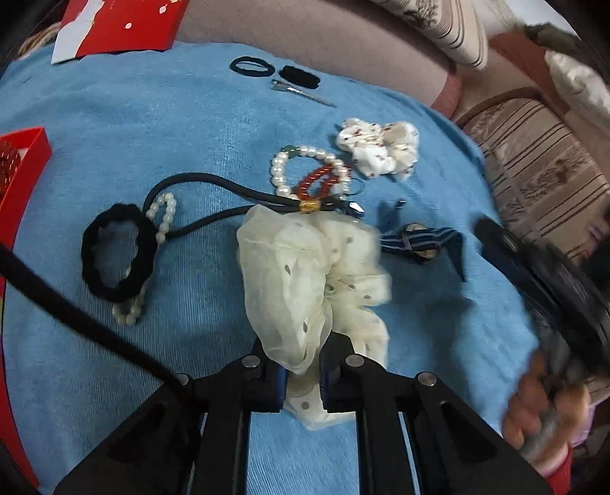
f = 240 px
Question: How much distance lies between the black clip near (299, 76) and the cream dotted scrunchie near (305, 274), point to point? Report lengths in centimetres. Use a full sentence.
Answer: The segment joining the black clip near (299, 76) and the cream dotted scrunchie near (305, 274) has a length of 28 centimetres.

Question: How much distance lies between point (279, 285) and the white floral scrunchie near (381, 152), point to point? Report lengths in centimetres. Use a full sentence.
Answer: The segment joining point (279, 285) and the white floral scrunchie near (381, 152) has a length of 18 centimetres.

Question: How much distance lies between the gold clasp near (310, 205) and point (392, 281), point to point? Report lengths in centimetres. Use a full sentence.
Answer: The segment joining the gold clasp near (310, 205) and point (392, 281) has a length of 9 centimetres.

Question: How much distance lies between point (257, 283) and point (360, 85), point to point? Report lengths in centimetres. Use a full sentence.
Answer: The segment joining point (257, 283) and point (360, 85) has a length of 45 centimetres.

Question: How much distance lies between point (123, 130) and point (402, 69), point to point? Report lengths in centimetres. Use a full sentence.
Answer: The segment joining point (123, 130) and point (402, 69) has a length of 49 centimetres.

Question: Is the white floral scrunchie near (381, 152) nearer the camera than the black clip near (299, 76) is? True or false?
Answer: True

